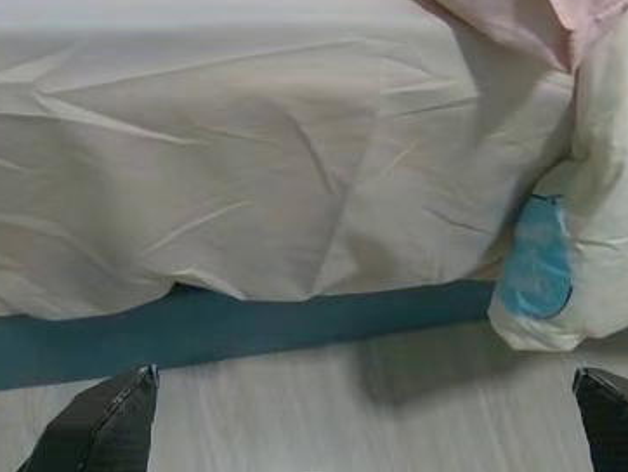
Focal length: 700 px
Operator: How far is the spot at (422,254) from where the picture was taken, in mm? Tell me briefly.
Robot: The depth is 494 mm.
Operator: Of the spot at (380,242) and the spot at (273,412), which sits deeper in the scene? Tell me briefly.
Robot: The spot at (273,412) sits farther back.
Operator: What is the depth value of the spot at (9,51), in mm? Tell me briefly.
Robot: 325 mm or so.
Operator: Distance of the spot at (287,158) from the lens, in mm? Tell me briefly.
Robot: 394 mm from the camera.
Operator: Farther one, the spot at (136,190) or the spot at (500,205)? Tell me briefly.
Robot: The more distant is the spot at (500,205).
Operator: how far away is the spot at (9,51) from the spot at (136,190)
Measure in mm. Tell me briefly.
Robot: Approximately 95 mm.
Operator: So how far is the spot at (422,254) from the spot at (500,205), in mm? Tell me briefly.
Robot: approx 64 mm
